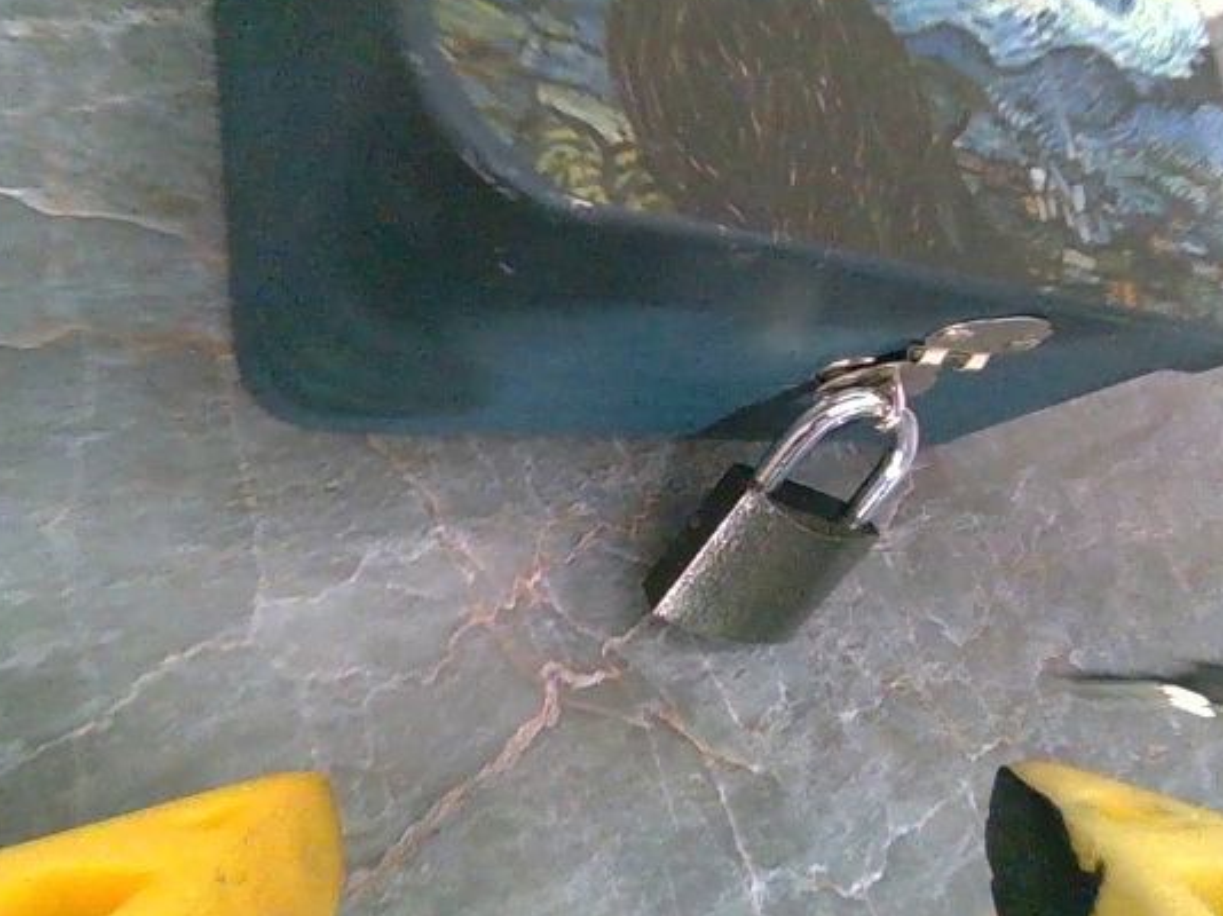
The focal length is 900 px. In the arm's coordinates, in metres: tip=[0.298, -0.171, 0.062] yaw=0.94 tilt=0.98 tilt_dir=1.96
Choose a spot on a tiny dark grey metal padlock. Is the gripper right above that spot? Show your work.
Tiny dark grey metal padlock: at (779, 543)
Spot straight below the gripper: (459, 809)
Gap right in the image: about 0.041 m
Gap up in the image: about 0.039 m
Image right, in the arm's axes = (cos(yaw), sin(yaw)) = (cos(0.94), sin(0.94)) = (0.590, 0.808)
Image up, in the arm's axes = (-sin(yaw), cos(yaw)) = (-0.808, 0.590)
Move = gap right * image right + gap up * image up = 0.041 * (0.590, 0.808) + 0.039 * (-0.808, 0.590) = (-0.007, 0.056) m
Goal = tip + move = (0.298, -0.171) + (-0.007, 0.056) = (0.291, -0.115) m
Distance to move = sqrt((-0.007)^2 + 0.056^2) = 0.056 m
Lined up (within 0.02 m)? 0.056 >= 0.02, so no
